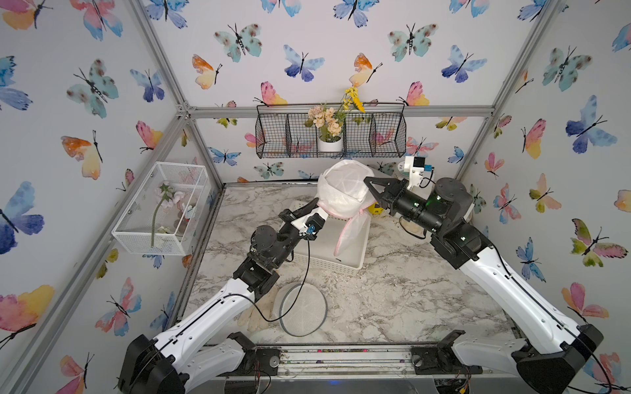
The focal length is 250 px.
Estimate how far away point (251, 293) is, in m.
0.522
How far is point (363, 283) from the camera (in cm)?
91.5
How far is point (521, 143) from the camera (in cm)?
84.0
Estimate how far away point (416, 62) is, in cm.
84.5
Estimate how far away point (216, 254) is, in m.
0.994
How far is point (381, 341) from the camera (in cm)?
79.9
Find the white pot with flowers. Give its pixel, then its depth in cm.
(327, 121), 82.5 cm
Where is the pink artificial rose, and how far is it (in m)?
(166, 197), 0.757 m
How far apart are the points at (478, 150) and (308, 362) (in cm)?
106.9
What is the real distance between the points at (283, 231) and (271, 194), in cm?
63.1
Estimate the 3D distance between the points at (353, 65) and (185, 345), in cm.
91.7
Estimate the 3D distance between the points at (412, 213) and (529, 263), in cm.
58.1
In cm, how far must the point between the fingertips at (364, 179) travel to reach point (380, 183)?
4.0
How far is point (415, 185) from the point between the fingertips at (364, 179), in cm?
12.0
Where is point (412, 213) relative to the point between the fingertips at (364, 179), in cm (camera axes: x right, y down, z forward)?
9.3, 8.2, -7.2
